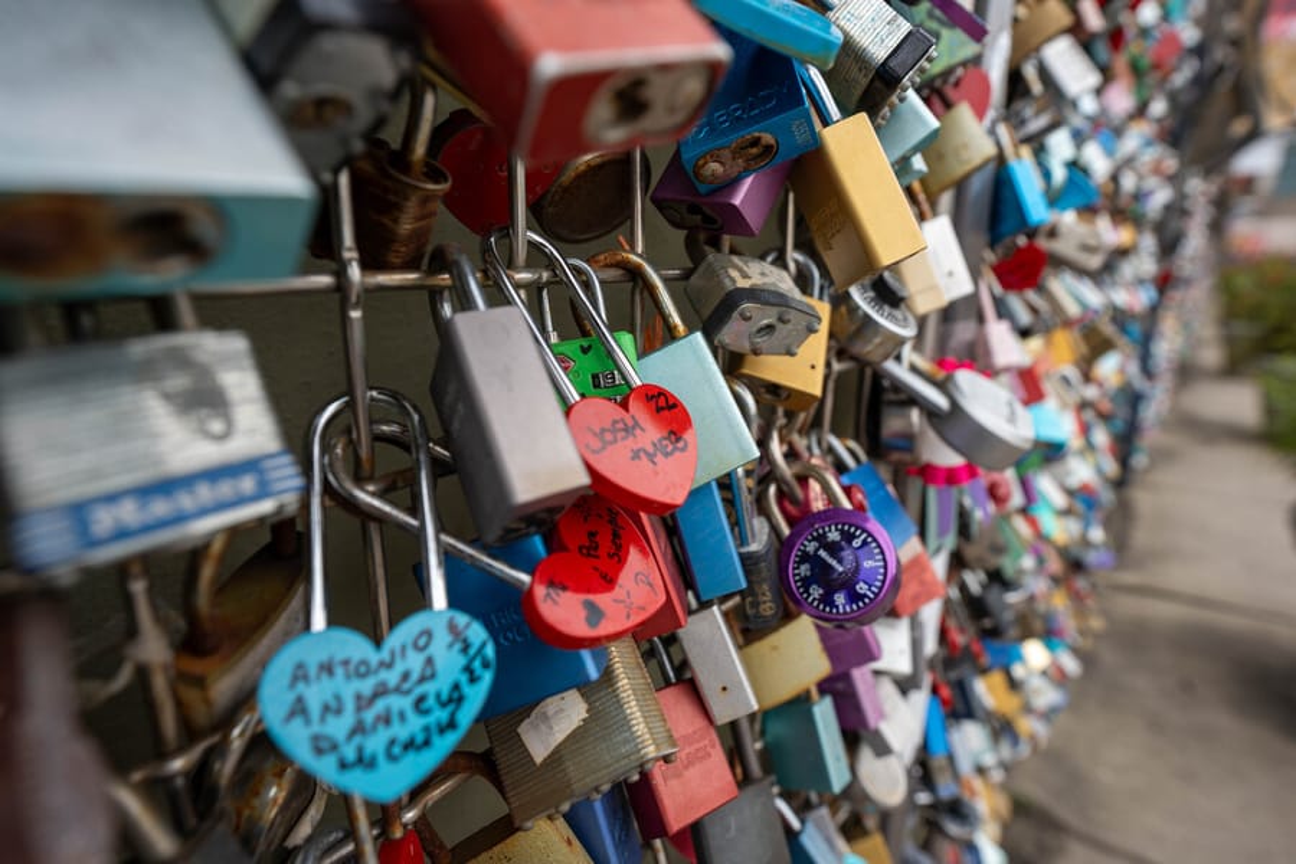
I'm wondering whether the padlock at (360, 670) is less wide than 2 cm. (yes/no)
no

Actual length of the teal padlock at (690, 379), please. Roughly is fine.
about 6 cm

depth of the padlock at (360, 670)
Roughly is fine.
about 14 cm

